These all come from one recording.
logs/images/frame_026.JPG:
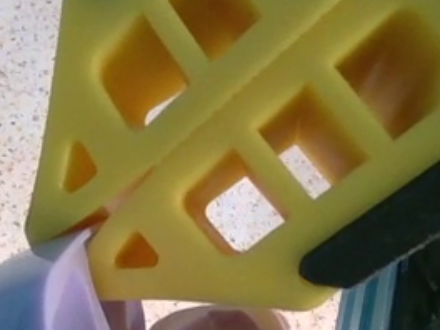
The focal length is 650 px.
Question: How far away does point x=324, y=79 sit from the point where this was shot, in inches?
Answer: 2.7 in

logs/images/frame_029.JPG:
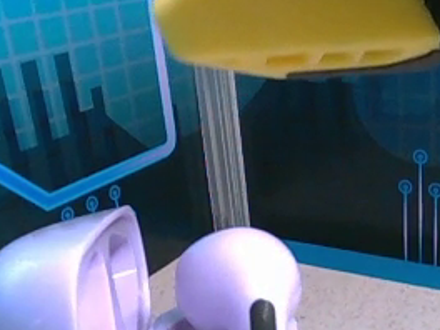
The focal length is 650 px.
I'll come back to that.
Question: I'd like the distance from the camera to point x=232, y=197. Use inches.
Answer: 35.8 in

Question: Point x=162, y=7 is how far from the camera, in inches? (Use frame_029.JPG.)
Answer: 5.7 in

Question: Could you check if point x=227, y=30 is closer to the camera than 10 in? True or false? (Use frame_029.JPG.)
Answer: true

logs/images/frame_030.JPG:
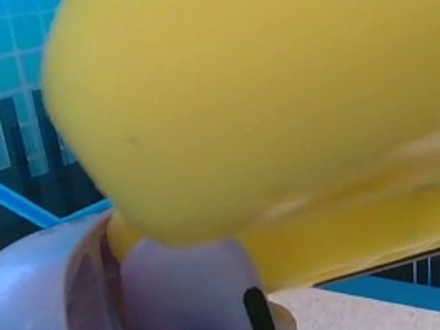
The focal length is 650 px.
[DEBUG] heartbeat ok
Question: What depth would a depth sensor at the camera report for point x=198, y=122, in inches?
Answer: 1.4 in

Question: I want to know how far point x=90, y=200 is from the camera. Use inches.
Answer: 28.9 in

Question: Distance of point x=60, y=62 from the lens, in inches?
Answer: 1.5 in

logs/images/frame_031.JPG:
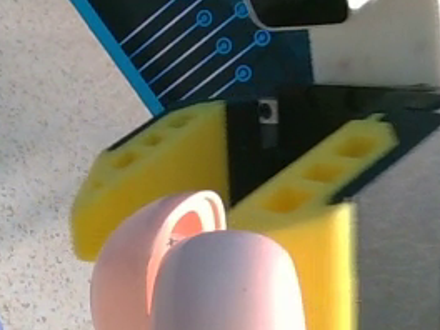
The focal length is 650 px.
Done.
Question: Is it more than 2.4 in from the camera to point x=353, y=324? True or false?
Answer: true

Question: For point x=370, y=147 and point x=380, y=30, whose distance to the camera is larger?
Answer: point x=380, y=30

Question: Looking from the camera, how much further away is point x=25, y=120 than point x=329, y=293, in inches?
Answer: 13.2 in

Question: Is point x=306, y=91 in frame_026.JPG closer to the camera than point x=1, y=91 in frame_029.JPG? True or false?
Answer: true

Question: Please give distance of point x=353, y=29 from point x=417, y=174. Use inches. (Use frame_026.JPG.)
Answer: 0.6 in

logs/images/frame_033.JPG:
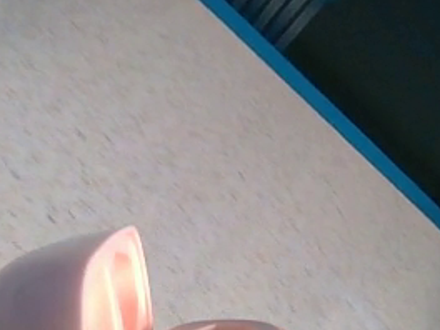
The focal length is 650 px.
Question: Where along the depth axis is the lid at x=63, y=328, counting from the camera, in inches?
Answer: 2.5 in

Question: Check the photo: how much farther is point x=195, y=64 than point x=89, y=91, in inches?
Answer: 4.9 in

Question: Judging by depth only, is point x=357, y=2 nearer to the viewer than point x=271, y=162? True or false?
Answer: false

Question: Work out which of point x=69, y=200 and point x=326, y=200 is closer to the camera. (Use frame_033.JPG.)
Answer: point x=69, y=200

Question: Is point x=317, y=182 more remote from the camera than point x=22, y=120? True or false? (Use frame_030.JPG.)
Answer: false

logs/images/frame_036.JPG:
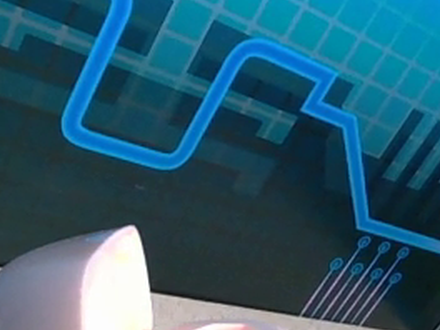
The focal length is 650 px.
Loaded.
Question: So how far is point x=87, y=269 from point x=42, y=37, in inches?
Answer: 18.9 in

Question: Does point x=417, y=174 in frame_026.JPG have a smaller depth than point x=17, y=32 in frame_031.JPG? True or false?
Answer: true

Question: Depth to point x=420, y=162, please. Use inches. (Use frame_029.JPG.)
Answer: 29.5 in

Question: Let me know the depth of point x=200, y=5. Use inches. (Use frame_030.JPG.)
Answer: 1.3 in

